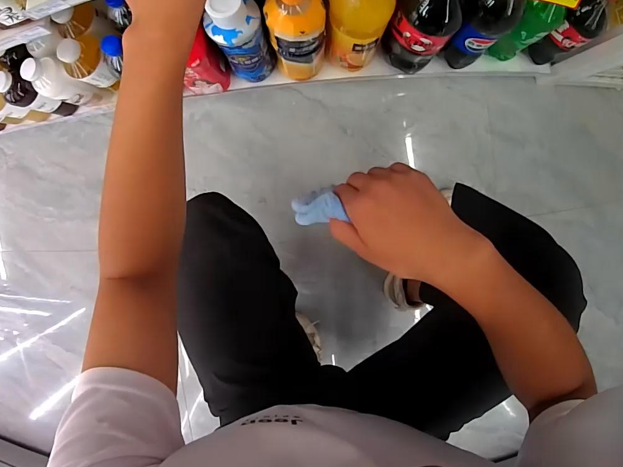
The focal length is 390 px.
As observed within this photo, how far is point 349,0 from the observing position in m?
0.440

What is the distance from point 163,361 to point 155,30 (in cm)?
26.4

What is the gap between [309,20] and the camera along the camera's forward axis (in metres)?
0.452

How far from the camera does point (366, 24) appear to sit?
494 millimetres

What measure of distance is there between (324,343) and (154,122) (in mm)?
706

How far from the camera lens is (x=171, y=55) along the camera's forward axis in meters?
0.247

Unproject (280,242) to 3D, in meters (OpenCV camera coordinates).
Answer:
(-0.069, 0.021, 0.865)

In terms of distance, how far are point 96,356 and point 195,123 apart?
653 mm

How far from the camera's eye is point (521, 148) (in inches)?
31.39

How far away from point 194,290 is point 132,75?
324 millimetres

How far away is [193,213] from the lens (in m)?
0.531

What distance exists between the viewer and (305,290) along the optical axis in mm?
872

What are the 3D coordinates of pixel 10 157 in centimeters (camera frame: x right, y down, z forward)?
(-81.7, -19.4, 79.9)

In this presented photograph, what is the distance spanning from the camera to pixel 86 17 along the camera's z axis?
500 mm

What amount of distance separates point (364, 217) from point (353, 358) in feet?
2.039

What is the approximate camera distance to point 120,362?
26.2 centimetres

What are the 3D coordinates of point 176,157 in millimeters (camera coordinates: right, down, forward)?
(-114, -64, 307)
